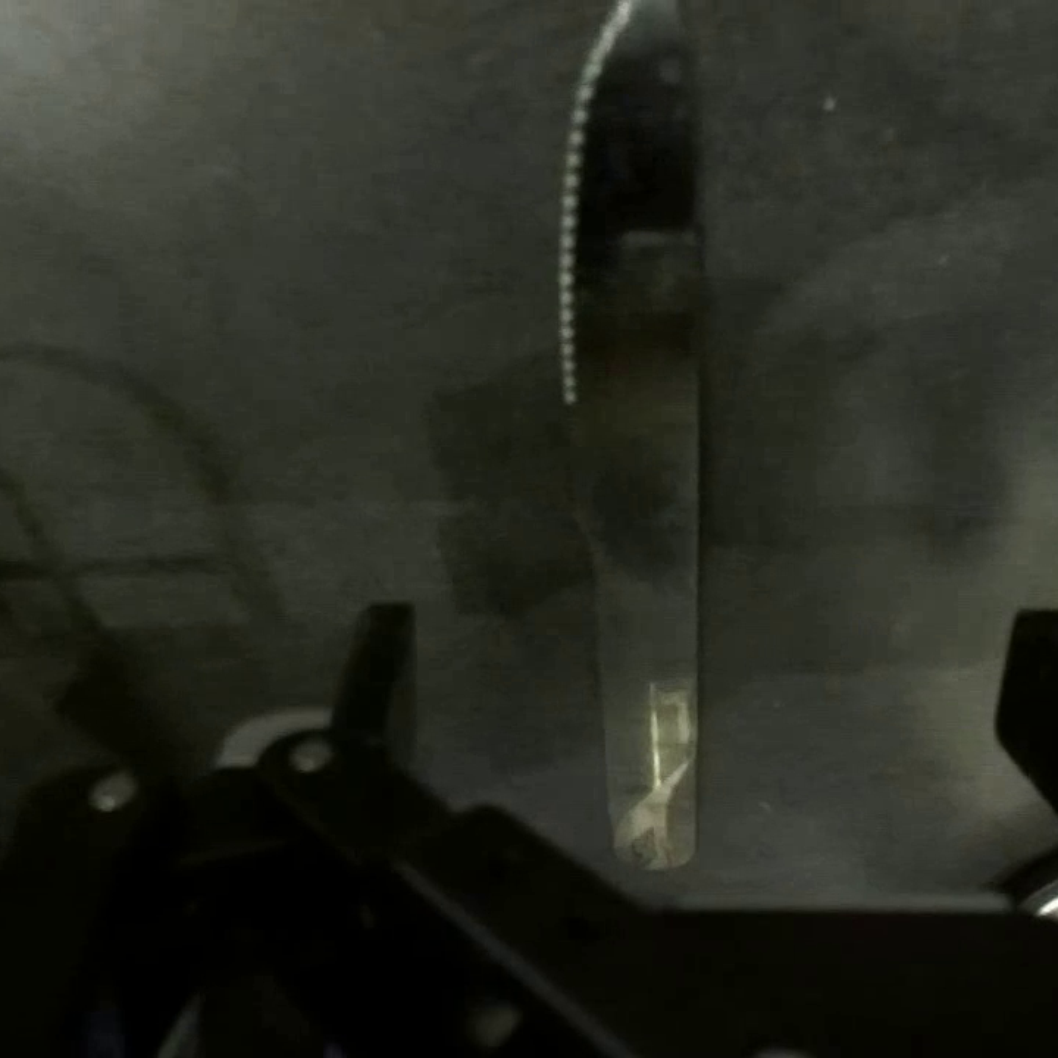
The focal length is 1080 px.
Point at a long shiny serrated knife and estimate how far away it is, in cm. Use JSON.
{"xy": [632, 210], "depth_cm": 13.1}
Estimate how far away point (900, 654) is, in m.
0.180
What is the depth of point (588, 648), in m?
0.181
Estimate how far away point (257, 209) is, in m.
0.133
